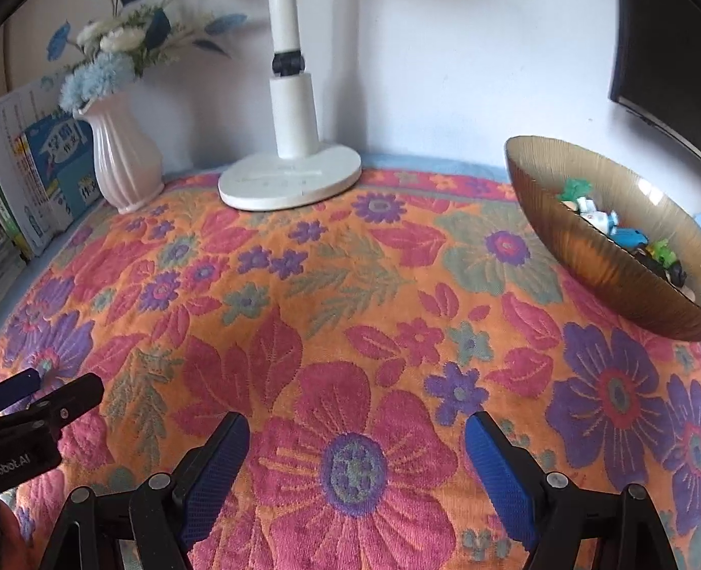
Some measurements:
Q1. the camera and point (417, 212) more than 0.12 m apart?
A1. Yes.

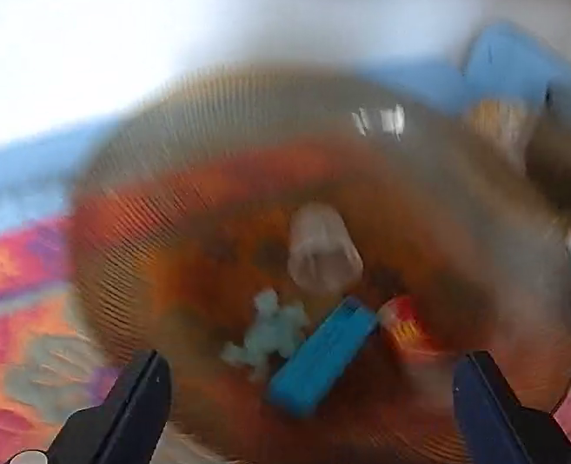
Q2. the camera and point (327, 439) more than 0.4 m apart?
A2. No.

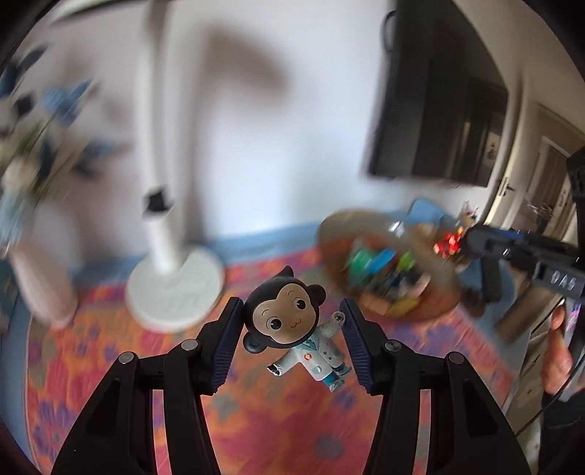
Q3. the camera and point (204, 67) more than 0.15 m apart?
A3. Yes.

